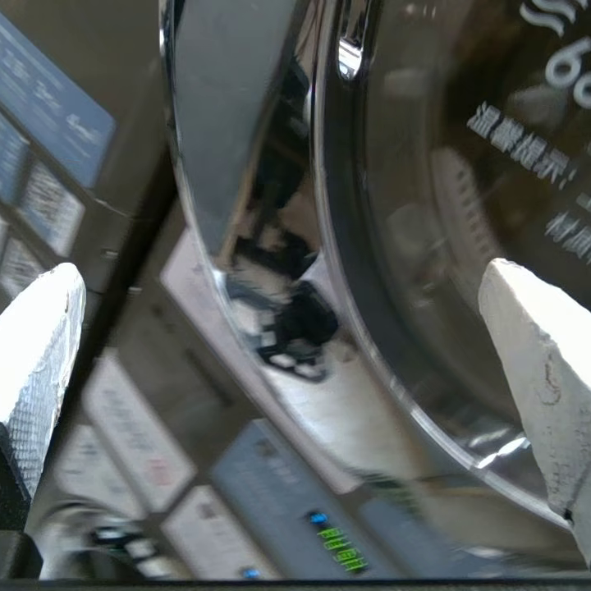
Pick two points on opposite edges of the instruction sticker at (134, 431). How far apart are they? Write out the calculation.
Real size ≈ 19.4 cm
Opposite edges: (95, 371), (177, 495)
Size in pixels = √((177 − 95)² + (495 − 371)²) = 149 px
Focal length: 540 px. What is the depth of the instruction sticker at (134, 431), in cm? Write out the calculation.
Distance = focal length × real size / size in pixels = 540 × 19.4 / 149 = 70.3 cm
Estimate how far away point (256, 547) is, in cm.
57.6
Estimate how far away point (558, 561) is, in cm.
37.7
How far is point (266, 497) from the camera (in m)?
0.548
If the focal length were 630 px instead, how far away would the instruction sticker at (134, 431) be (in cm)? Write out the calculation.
Distance = focal length × real size / size in pixels = 630 × 19.4 / 149 = 82.0 cm
